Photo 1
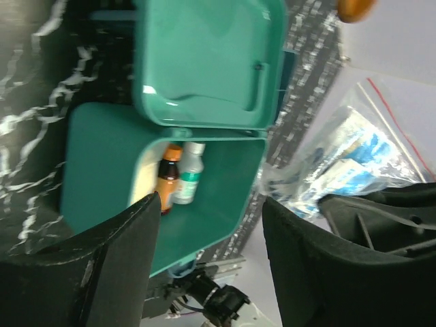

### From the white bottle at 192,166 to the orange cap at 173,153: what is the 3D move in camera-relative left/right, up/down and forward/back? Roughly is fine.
2cm to the left; 2cm up; 3cm back

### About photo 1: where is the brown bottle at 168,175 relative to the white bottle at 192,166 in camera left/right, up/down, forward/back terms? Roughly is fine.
3cm to the left; 1cm down; 3cm back

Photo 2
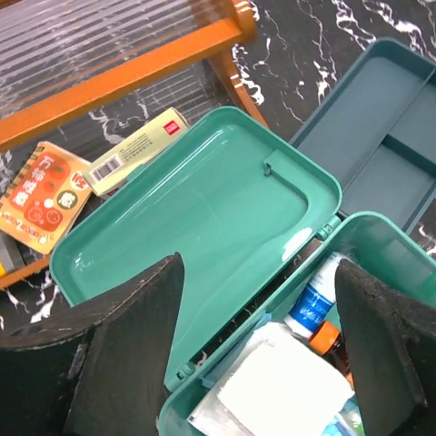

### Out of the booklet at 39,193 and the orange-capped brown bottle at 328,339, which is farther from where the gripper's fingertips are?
The booklet

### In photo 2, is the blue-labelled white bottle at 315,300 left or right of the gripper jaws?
Right

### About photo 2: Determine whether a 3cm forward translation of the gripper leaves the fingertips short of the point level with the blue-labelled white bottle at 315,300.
Yes

